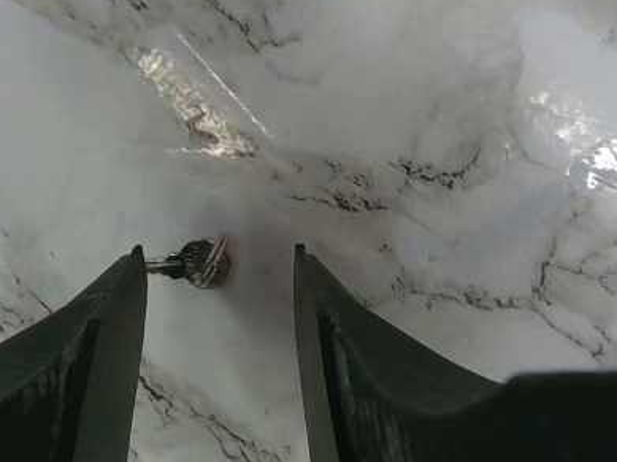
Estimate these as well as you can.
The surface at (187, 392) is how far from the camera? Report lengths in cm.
It's 18.5 cm away.
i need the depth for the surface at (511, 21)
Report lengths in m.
It's 0.144 m away.
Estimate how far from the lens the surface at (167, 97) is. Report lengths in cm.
Roughly 16.0 cm.
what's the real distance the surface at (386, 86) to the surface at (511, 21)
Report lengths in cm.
About 3.1 cm apart.
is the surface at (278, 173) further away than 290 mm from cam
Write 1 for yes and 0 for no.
0
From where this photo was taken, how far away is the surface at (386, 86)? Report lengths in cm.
Maybe 15.2 cm.
